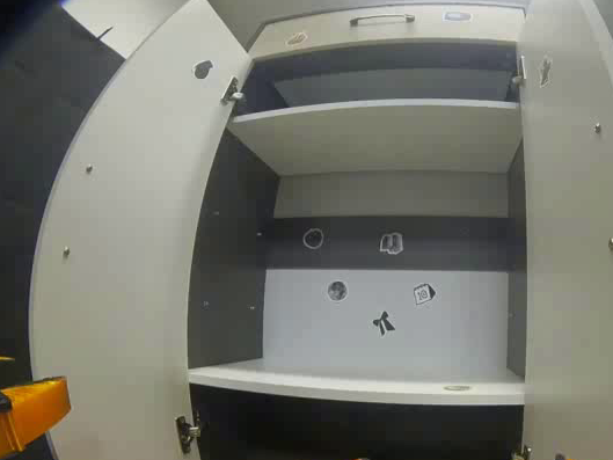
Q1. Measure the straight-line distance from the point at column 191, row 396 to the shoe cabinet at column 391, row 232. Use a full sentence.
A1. The vector from the point at column 191, row 396 to the shoe cabinet at column 391, row 232 has a length of 49.8 centimetres.

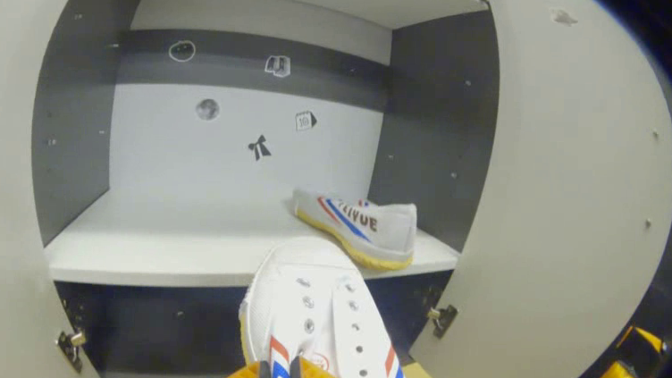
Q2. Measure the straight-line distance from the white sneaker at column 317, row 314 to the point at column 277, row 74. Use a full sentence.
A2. The vector from the white sneaker at column 317, row 314 to the point at column 277, row 74 has a length of 49.1 centimetres.

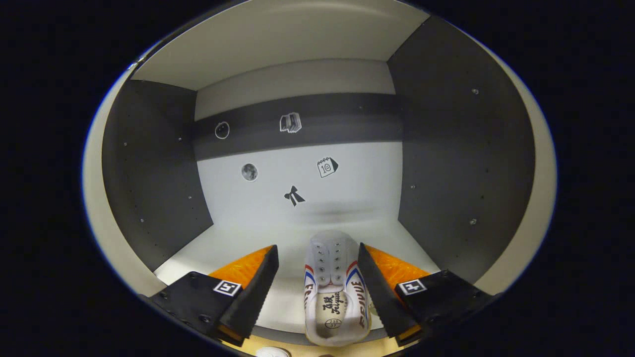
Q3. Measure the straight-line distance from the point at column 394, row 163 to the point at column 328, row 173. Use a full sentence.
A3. The vector from the point at column 394, row 163 to the point at column 328, row 173 has a length of 14.2 centimetres.

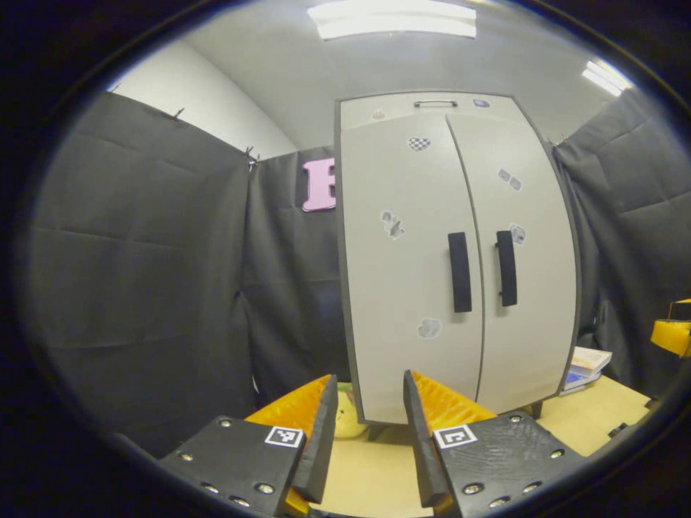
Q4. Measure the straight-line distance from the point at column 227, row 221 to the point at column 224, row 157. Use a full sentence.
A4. The vector from the point at column 227, row 221 to the point at column 224, row 157 has a length of 41.6 centimetres.

